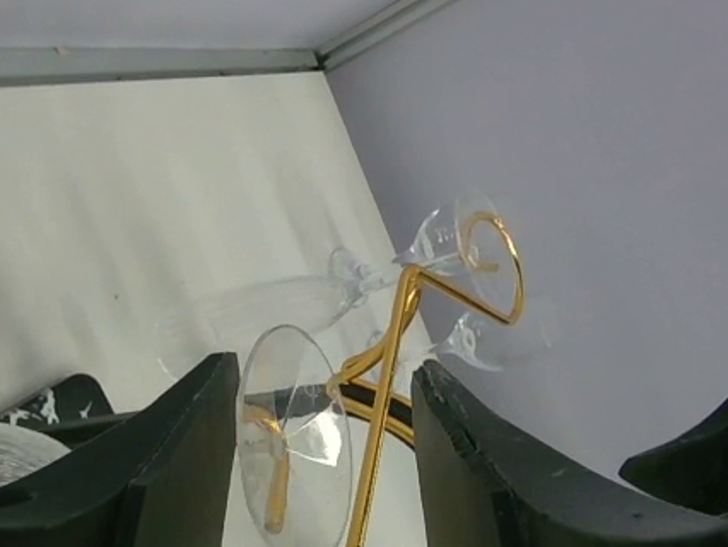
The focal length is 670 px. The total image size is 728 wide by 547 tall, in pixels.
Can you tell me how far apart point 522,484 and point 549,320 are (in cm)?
61.3

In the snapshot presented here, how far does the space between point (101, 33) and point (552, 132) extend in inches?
20.37

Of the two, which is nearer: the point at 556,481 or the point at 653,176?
the point at 556,481

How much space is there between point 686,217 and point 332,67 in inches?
18.66

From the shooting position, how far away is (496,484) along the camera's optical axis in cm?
8.1

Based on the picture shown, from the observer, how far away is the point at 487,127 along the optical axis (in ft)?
2.76

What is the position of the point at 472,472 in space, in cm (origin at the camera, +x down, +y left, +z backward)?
(2.6, -1.4, -8.8)

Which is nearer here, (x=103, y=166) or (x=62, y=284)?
(x=62, y=284)

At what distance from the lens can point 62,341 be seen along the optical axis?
0.43m

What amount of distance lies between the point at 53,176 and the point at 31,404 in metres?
0.17

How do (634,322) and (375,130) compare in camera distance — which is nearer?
(634,322)

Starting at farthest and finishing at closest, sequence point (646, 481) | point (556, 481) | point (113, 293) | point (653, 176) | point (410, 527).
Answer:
point (653, 176) → point (410, 527) → point (113, 293) → point (646, 481) → point (556, 481)

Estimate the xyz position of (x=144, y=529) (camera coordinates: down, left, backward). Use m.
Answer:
(0.030, 0.026, -0.075)

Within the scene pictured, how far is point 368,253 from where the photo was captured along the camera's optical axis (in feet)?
2.63

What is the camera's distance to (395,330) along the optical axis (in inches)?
8.59

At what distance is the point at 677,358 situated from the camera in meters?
0.81

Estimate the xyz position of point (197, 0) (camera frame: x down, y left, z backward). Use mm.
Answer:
(-230, 141, -560)

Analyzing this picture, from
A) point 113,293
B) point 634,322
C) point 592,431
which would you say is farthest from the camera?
point 592,431

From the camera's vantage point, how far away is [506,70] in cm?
81.3

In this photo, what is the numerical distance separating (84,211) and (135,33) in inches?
7.12

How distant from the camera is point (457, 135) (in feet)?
2.83

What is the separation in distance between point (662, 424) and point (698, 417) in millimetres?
41

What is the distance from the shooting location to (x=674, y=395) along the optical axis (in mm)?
825
